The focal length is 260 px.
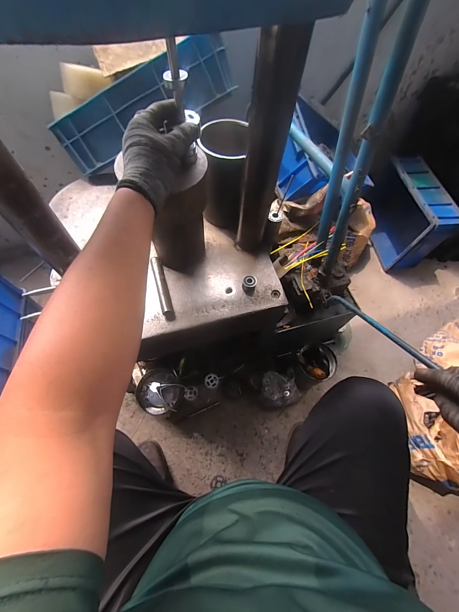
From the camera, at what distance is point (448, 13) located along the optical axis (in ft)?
2.789

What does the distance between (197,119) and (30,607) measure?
503 mm

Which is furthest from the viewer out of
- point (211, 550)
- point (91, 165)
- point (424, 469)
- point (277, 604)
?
point (424, 469)

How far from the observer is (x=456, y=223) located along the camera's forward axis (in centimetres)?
95.6

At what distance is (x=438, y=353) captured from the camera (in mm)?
844

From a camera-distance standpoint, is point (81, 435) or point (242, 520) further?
point (242, 520)

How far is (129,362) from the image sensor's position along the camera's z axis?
26.2 centimetres

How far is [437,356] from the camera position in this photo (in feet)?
2.754

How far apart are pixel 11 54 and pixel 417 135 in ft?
4.681

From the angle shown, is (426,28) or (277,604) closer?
(277,604)

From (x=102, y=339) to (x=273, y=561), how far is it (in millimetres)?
312

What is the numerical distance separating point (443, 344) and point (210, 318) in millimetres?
830

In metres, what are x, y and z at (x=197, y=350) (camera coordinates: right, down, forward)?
(-0.114, 0.159, 0.908)

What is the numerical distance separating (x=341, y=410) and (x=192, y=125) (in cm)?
51.6

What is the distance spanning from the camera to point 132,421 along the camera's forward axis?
827 millimetres

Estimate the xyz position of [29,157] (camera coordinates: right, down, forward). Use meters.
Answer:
(-0.652, -0.484, 0.838)

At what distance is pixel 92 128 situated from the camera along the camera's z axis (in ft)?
1.949

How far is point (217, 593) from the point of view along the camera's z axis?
0.798 ft

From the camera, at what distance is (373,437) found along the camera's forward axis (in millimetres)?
441

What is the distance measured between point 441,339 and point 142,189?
1.031 m

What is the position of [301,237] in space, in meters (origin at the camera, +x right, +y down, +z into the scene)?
(0.214, -0.204, 0.761)

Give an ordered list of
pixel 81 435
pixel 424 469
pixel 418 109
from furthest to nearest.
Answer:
pixel 418 109, pixel 424 469, pixel 81 435

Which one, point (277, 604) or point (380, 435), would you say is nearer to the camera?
point (277, 604)
